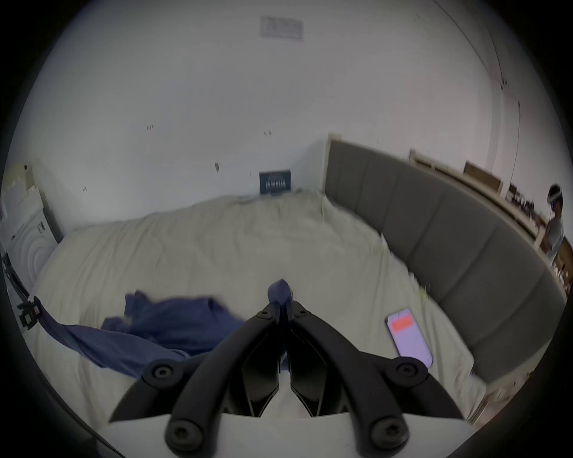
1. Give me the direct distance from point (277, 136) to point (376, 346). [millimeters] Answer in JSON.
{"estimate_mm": 895}
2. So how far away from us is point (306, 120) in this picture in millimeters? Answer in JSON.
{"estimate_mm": 744}
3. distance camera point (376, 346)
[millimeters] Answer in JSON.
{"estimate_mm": 272}
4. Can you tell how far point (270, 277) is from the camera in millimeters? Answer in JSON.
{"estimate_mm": 438}
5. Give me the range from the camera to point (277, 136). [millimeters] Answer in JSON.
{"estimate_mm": 763}
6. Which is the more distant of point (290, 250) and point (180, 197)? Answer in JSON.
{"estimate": "point (180, 197)"}
